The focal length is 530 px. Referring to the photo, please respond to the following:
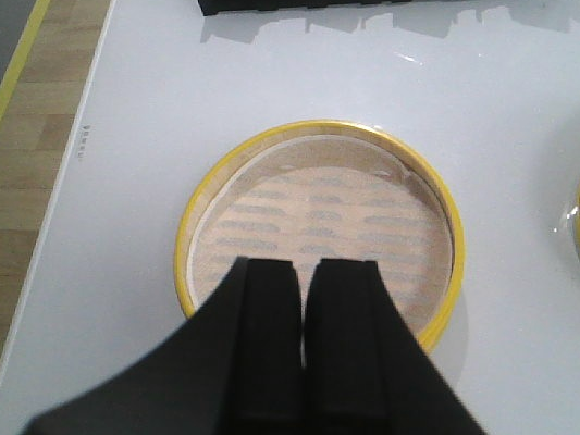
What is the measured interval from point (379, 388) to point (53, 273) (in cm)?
48.6

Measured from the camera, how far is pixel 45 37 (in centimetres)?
185.7

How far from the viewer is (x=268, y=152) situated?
47.2cm

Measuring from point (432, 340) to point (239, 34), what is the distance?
0.395 meters

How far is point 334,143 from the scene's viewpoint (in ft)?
1.521

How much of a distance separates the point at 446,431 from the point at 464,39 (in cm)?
53.3

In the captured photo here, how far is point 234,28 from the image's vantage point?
1.957 ft

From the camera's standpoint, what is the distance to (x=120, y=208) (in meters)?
0.522

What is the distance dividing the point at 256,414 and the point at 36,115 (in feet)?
6.071

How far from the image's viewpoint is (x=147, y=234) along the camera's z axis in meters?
0.505

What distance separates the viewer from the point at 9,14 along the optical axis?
180.1 cm

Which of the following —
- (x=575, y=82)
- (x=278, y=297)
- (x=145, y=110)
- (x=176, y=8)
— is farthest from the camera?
(x=176, y=8)

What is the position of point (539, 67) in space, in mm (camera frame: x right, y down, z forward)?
(241, -145, 504)

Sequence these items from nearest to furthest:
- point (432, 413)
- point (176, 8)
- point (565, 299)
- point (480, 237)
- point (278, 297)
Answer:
point (432, 413) < point (278, 297) < point (565, 299) < point (480, 237) < point (176, 8)

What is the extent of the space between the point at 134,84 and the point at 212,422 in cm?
57.0

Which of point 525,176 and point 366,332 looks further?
point 525,176

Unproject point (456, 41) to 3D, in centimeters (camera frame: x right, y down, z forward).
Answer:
(17.1, -18.1, 53.5)

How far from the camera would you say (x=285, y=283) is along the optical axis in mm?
106

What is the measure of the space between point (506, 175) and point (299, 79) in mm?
227

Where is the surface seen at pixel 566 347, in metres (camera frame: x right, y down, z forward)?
(0.204, 0.096, 0.400)

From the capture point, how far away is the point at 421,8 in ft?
1.844

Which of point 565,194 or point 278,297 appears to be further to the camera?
point 565,194

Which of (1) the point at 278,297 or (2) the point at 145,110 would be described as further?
(2) the point at 145,110
